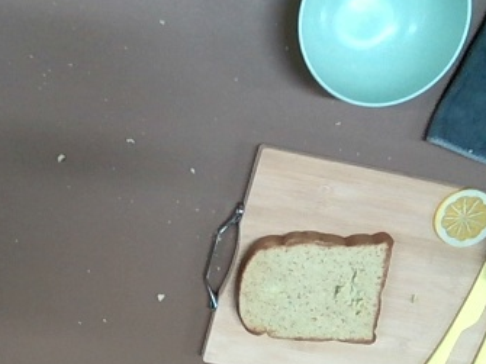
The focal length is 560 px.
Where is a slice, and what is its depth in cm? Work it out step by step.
Pixel: (311, 284)
Edge pixels: (240, 280), (382, 288)
Span in the image = √((382 - 240)² + (288 - 280)²) = 142 px
Actual span ≈ 13.7 cm
Distance = focal length · actual span / span in the image = 560 · 13.7 / 142 = 54.0 cm
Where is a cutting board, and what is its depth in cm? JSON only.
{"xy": [298, 190], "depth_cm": 51.6}
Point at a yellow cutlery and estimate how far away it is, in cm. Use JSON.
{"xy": [469, 313], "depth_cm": 56.2}
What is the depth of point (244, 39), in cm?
48.0
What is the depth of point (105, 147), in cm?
51.1
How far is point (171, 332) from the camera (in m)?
0.580
